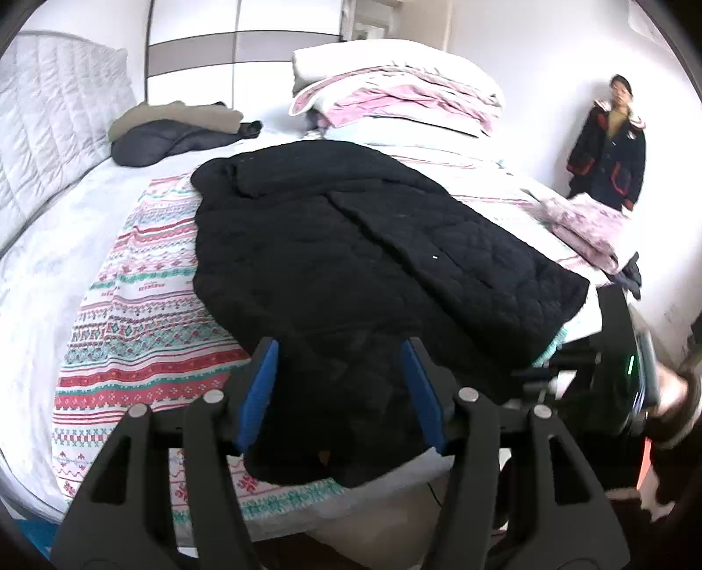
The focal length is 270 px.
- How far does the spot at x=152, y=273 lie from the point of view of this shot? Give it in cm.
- around 31.4 cm
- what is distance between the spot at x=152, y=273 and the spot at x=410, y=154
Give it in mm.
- around 898 mm
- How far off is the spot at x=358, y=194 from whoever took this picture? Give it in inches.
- around 20.0 in
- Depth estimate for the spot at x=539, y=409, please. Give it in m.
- around 0.061 m
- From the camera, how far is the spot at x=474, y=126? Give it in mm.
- around 936 mm
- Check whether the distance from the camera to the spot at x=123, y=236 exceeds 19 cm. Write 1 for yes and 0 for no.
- 1
